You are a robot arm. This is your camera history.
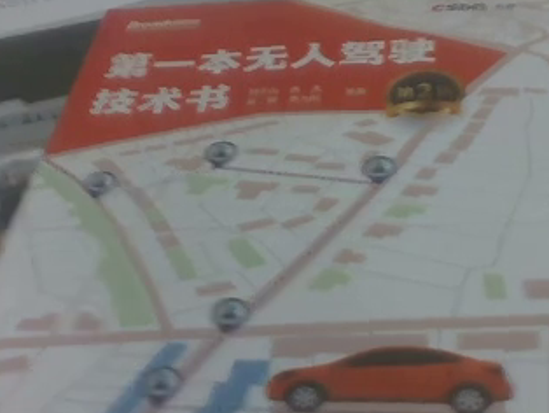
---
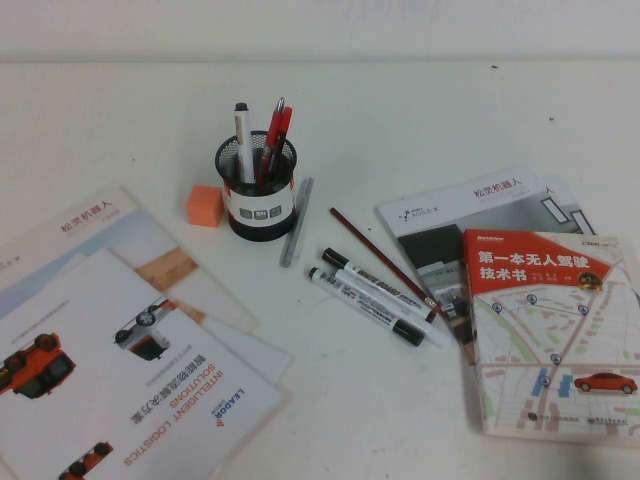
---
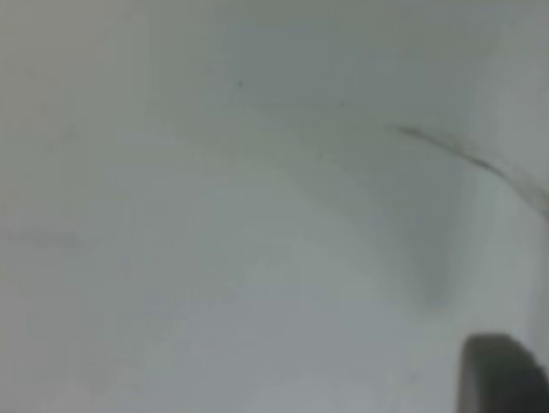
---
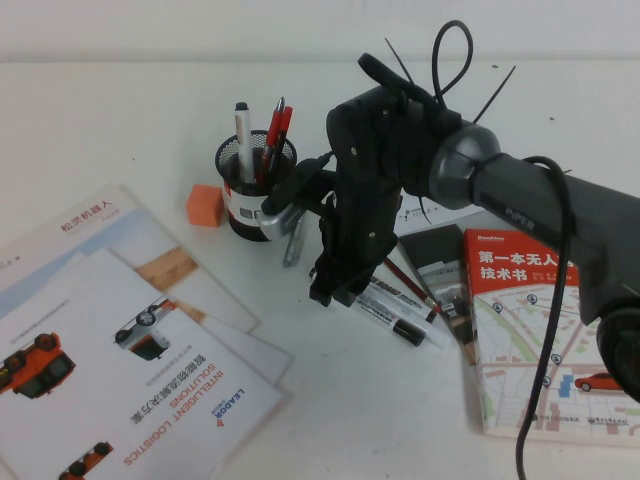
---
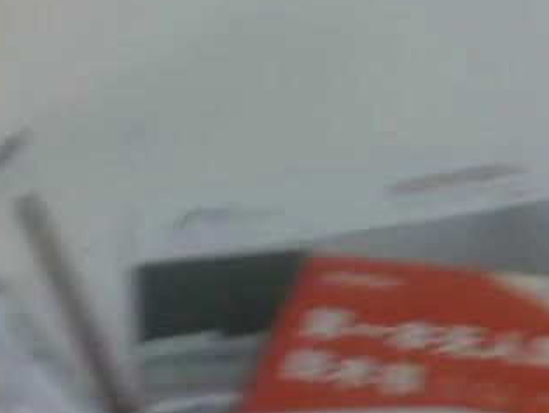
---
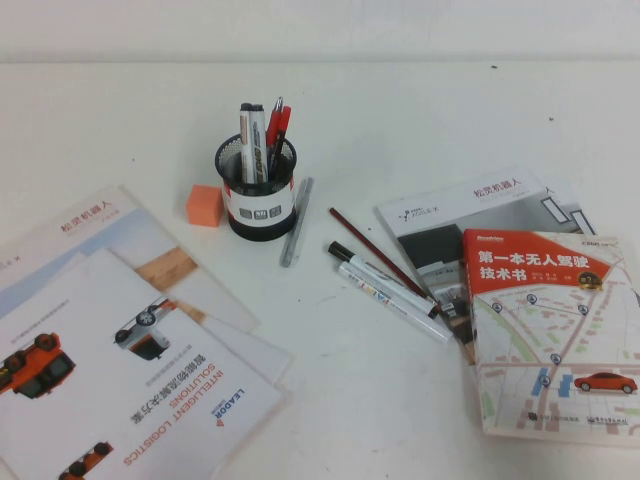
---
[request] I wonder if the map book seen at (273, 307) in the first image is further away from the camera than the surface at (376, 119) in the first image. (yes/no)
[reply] No.
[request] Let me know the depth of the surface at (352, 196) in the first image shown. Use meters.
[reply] 0.329 meters.
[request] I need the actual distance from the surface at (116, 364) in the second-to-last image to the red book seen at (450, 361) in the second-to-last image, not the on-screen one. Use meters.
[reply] 0.137 meters.
